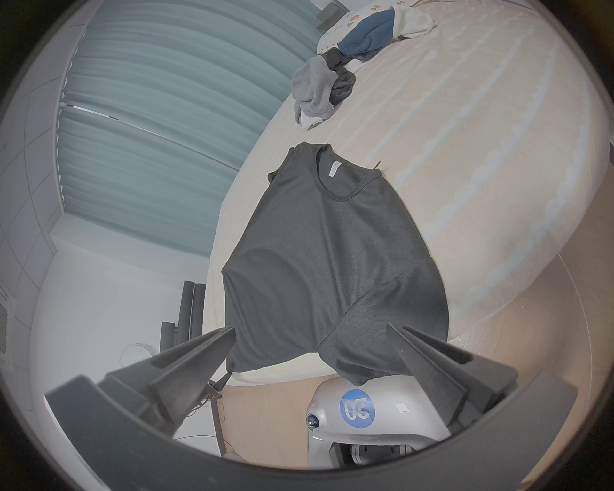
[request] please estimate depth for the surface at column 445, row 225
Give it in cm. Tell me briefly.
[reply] The surface at column 445, row 225 sits about 13.2 cm away.
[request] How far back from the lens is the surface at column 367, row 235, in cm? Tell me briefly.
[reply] It's roughly 20.0 cm from the lens.
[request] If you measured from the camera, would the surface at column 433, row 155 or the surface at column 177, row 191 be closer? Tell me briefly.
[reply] That's the surface at column 433, row 155.
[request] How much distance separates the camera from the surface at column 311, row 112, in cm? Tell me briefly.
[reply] Its depth is about 35.3 cm.
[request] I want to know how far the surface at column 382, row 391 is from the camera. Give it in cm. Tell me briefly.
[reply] 25.2 cm.
